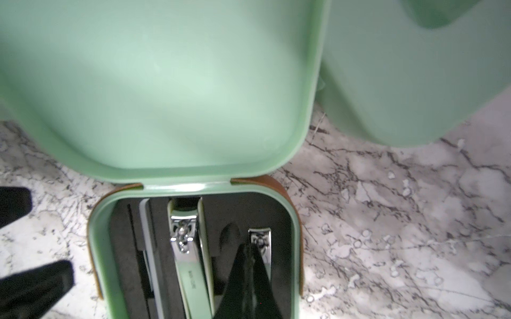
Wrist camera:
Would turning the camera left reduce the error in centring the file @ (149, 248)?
yes
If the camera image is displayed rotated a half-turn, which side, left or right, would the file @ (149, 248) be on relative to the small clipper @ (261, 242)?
right
